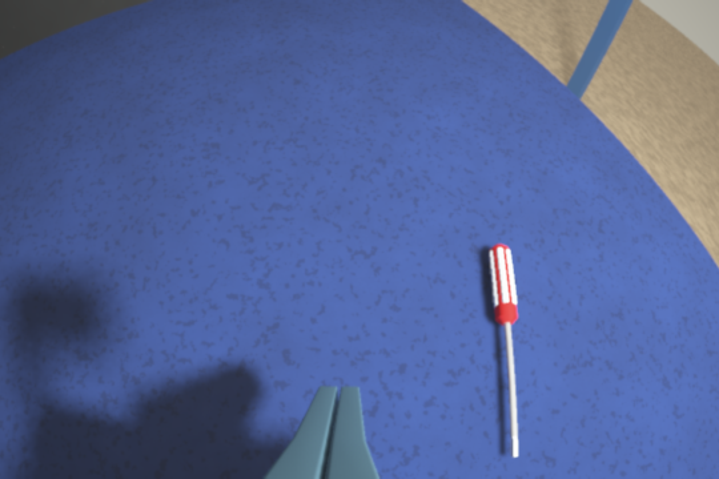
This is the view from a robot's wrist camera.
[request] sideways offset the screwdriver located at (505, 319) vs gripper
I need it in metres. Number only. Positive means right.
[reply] 0.079
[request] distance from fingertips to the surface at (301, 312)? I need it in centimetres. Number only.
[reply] 8.8
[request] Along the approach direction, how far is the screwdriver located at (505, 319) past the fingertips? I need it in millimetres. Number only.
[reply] 81
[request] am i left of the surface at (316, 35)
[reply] nope
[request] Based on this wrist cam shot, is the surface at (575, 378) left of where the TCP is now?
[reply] nope
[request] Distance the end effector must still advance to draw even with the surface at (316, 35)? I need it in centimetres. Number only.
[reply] 29.0
